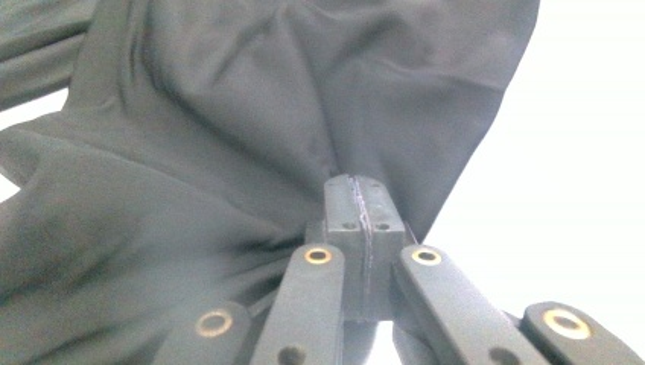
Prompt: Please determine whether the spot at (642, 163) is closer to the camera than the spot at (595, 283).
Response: Nope

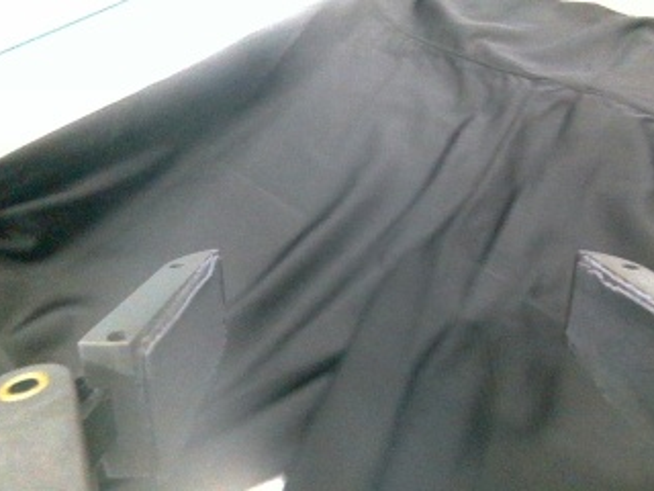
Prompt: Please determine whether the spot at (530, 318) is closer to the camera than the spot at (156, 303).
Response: Nope

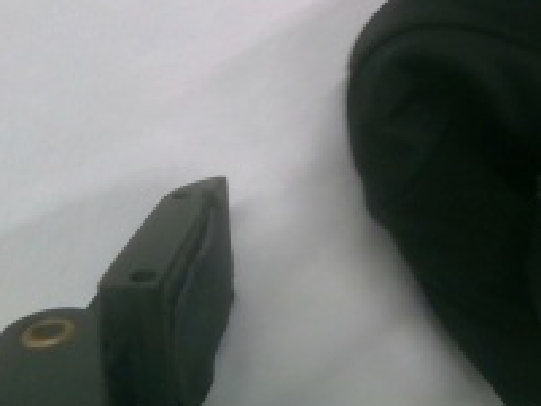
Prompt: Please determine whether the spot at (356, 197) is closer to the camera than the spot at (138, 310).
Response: Nope

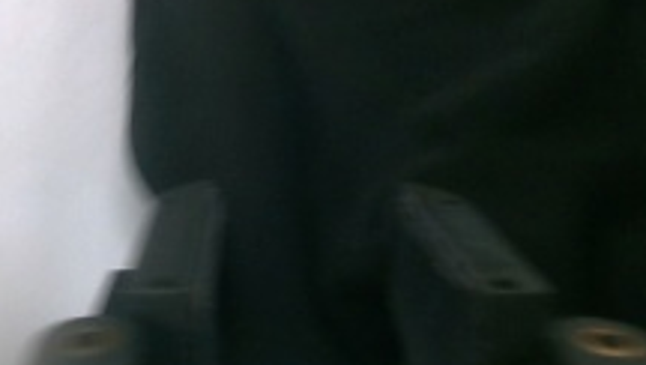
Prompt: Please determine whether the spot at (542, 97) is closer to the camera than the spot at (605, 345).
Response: Nope

